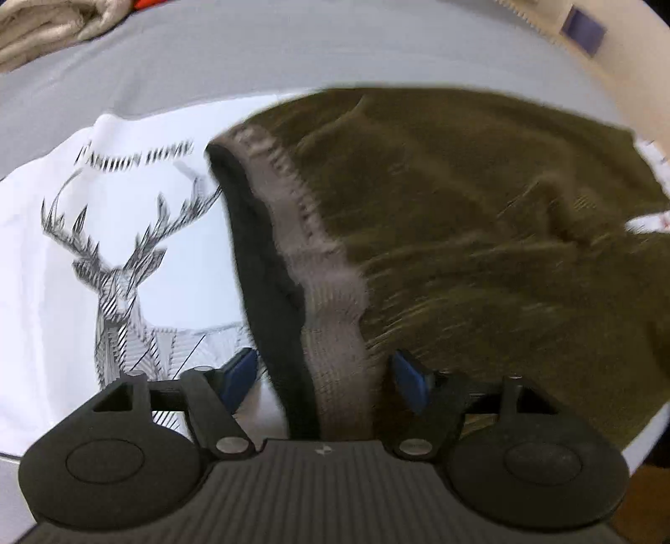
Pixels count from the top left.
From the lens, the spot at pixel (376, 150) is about 19.1 centimeters away.
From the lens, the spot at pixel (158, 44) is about 30.4 centimeters away.
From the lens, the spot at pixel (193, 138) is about 23.3 centimeters away.
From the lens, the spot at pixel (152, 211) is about 20.1 centimeters away.
